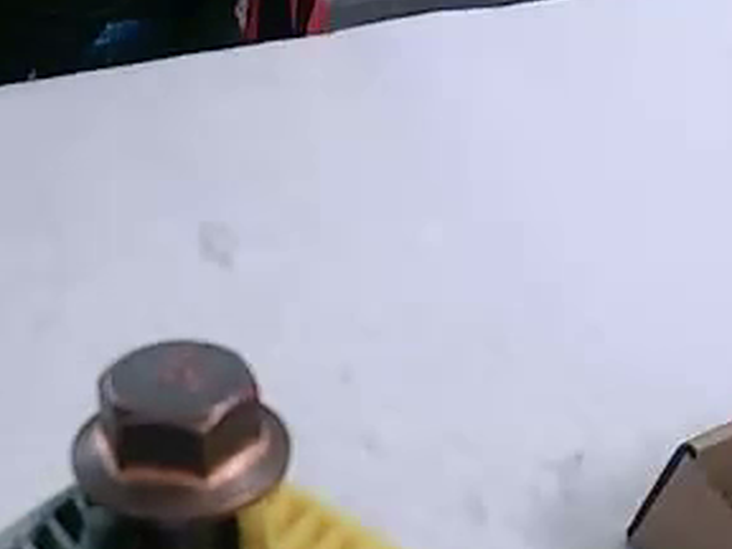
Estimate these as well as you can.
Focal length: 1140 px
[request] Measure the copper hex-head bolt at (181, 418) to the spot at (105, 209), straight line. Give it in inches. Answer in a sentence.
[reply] distance from the copper hex-head bolt at (181, 418) to the spot at (105, 209) is roughly 16.4 inches
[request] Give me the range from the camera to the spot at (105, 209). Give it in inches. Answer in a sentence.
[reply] The photo places the spot at (105, 209) at a depth of 20.1 inches.
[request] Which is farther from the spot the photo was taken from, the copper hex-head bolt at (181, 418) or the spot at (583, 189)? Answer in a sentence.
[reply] Between the copper hex-head bolt at (181, 418) and the spot at (583, 189), the more distant from the lens is the spot at (583, 189).
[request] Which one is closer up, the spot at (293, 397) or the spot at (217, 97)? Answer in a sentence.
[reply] In this photo, of the spot at (293, 397) and the spot at (217, 97), the one closer to the camera is the spot at (293, 397).
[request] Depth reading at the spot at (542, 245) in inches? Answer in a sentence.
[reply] The z-distance from the camera to the spot at (542, 245) is 21.4 inches.
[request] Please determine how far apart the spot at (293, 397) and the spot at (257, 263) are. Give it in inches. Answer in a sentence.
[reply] As the crow flies, the spot at (293, 397) to the spot at (257, 263) is 3.0 inches.
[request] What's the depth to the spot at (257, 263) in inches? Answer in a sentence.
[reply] In camera coordinates, the spot at (257, 263) has a depth of 19.7 inches.
